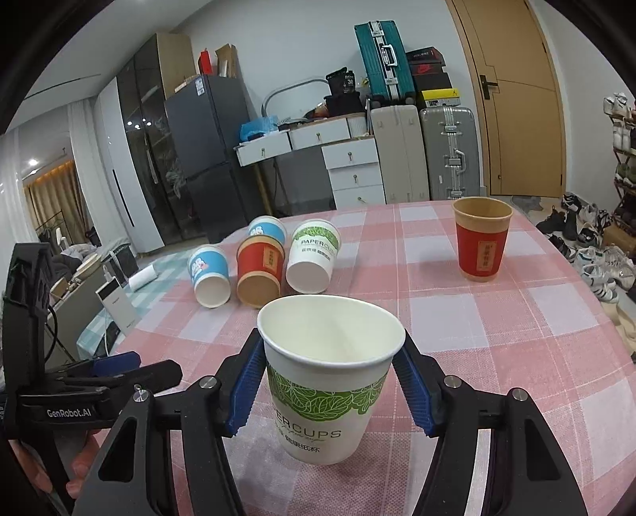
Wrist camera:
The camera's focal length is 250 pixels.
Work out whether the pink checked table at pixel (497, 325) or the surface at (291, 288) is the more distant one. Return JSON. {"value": "surface at (291, 288)"}
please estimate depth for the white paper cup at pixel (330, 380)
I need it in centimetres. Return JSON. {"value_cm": 8.3}
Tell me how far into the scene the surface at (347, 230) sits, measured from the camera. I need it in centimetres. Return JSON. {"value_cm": 46.3}
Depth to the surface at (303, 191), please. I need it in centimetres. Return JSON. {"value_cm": 210.6}
